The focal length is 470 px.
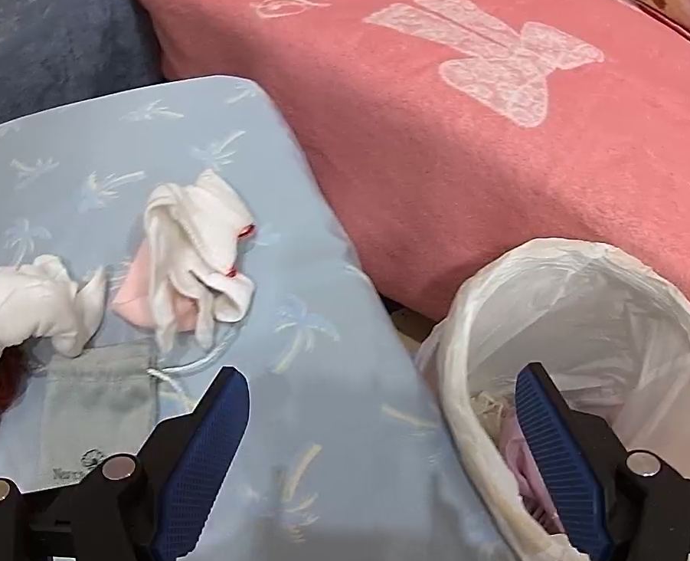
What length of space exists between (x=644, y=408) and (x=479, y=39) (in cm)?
40.8

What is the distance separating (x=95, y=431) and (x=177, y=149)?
22.9cm

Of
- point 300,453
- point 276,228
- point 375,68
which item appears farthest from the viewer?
point 375,68

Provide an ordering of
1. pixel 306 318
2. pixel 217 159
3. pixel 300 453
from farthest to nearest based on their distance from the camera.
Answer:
1. pixel 217 159
2. pixel 306 318
3. pixel 300 453

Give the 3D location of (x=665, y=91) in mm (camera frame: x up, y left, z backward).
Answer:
(232, -399, -454)

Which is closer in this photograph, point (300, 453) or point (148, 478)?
point (148, 478)

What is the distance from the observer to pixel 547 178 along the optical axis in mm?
336

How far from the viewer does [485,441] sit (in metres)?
0.23

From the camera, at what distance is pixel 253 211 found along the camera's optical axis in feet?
1.07

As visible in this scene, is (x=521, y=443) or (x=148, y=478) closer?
(x=148, y=478)

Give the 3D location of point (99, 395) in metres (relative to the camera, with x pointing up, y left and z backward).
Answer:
(-0.066, 0.139, -0.235)

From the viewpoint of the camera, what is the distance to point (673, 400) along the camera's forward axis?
319 millimetres

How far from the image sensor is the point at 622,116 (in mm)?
401

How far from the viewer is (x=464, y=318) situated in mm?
267

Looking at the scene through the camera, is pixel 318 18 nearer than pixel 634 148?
No

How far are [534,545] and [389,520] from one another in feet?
0.25

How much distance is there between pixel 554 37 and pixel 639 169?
237 mm

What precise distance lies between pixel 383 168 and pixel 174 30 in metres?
0.36

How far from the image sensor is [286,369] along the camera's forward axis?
26.1 centimetres

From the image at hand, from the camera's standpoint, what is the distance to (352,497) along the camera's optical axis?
222 millimetres

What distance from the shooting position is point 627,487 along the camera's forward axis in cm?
7.0

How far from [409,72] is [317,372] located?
269mm

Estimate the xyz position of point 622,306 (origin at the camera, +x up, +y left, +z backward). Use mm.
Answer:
(-25, -228, -340)
